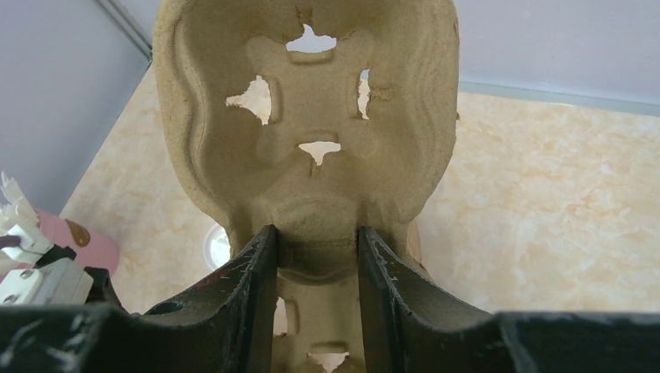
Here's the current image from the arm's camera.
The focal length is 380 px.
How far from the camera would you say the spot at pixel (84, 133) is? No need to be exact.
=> 80 cm
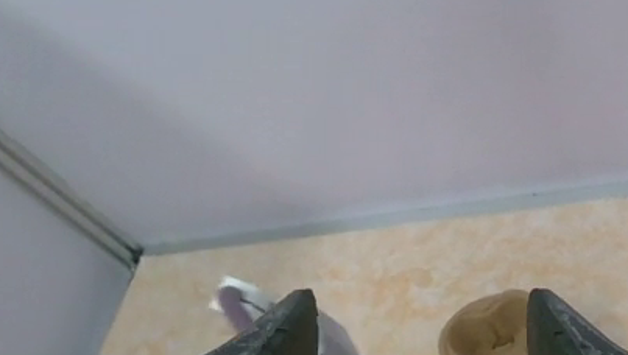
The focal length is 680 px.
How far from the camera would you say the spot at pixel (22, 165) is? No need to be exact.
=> 96 cm
